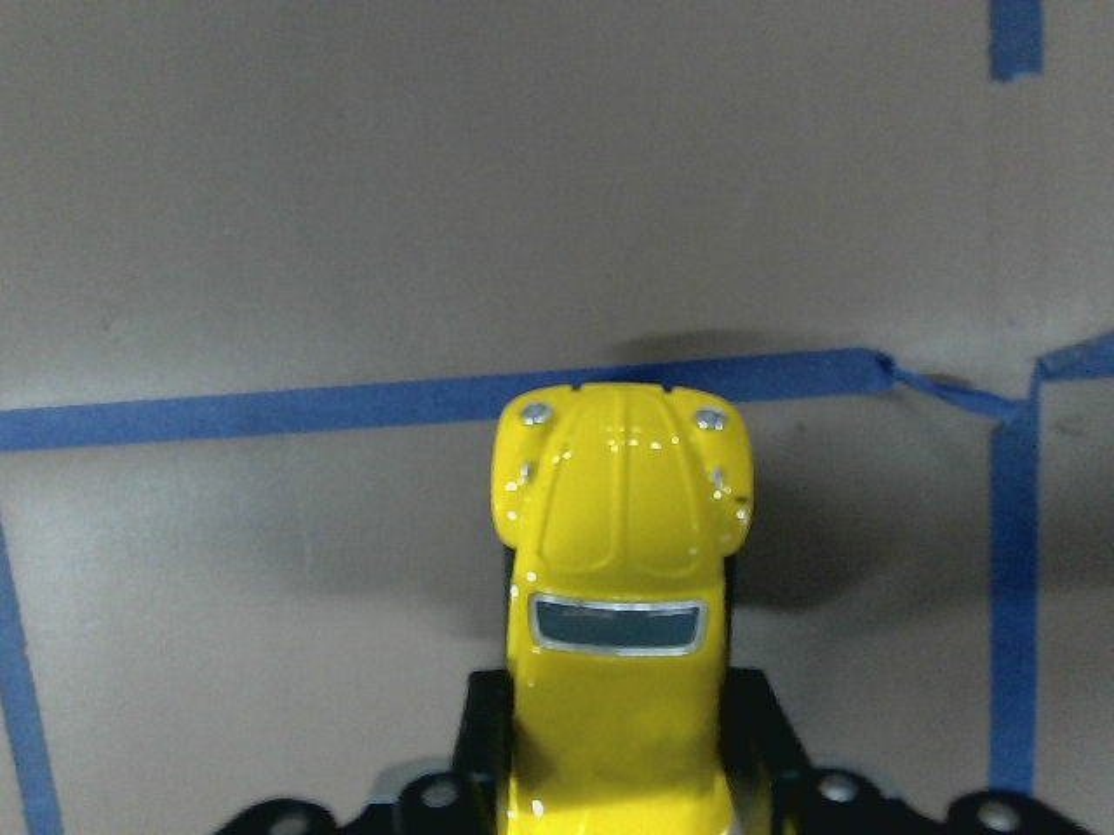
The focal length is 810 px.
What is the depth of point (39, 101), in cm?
18.1
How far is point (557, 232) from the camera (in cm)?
17.8
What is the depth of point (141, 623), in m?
0.20
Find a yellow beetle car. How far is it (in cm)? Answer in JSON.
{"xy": [620, 479], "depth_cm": 14.7}
